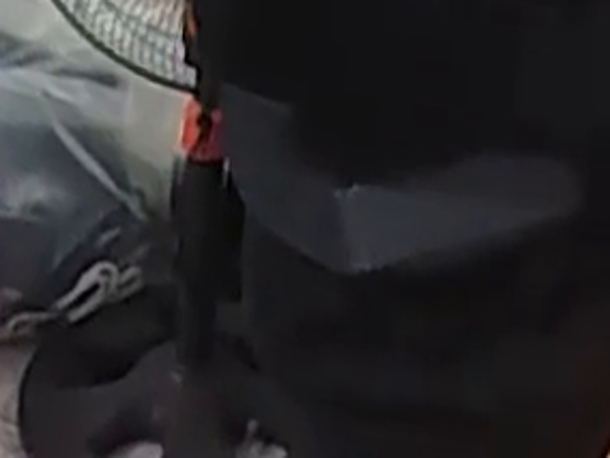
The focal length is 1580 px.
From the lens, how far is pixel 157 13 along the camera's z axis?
4.434 feet

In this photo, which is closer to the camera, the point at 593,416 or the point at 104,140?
the point at 593,416

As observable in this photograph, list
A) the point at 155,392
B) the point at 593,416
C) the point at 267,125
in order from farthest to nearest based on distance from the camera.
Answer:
the point at 155,392, the point at 593,416, the point at 267,125

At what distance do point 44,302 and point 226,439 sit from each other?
25.3 cm

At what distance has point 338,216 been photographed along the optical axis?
802mm

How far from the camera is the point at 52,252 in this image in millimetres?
1717

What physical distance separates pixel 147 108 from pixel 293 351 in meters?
0.885

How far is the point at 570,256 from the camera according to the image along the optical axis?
2.671 ft

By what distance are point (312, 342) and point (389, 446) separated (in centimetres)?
8.0

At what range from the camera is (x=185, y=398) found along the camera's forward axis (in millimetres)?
1719

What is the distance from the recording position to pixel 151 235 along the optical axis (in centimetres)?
180.6

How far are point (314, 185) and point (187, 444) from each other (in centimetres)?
93.8

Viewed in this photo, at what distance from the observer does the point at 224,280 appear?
1.736 metres

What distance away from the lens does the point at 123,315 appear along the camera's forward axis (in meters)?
1.765

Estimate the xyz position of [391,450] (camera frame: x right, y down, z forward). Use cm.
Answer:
(5.3, 13.5, 95.9)

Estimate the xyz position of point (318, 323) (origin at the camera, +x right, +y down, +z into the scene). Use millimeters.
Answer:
(8, 56, 934)

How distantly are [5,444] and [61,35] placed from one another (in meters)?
0.484

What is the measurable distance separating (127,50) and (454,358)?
1.860 ft

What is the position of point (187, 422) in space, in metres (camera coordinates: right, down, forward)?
(-0.127, 0.210, 1.719)

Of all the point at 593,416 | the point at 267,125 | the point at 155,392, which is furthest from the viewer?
the point at 155,392

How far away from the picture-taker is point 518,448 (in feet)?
2.957
